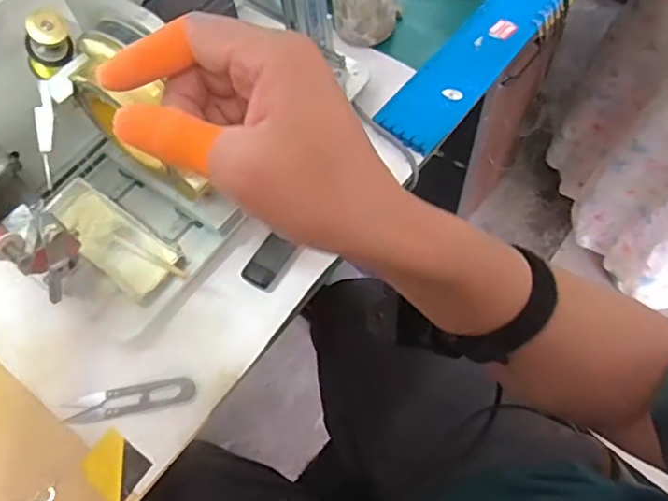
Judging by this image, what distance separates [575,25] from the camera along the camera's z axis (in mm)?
1479

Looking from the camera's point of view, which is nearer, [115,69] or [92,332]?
[115,69]

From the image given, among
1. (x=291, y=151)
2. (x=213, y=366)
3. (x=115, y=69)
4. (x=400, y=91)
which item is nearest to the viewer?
(x=291, y=151)

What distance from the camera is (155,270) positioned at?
1.520ft

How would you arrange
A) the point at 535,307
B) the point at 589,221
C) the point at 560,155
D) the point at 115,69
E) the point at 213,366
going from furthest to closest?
the point at 560,155 > the point at 589,221 > the point at 213,366 > the point at 535,307 > the point at 115,69

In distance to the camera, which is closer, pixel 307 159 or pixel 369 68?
pixel 307 159

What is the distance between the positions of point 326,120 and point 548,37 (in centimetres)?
79.0

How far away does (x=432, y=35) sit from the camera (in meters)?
0.612

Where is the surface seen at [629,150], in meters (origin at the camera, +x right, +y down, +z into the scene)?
(0.465, -0.157, 0.883)

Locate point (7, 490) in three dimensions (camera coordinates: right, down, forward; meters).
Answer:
(-0.244, 0.179, 0.426)

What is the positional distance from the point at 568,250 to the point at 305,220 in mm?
1102

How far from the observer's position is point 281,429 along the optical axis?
3.799 feet

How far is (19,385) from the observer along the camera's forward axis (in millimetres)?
459

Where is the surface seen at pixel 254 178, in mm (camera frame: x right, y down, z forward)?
(-32, -29, 227)

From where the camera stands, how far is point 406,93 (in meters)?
0.565

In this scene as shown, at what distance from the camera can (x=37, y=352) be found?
0.468m

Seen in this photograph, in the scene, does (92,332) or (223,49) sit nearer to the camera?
(223,49)

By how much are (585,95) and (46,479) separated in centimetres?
99.1

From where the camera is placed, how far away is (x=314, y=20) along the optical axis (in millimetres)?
523

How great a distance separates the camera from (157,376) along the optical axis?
450mm

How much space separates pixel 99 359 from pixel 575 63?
4.682ft

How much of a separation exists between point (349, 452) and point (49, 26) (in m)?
0.533

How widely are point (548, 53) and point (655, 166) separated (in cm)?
24.5
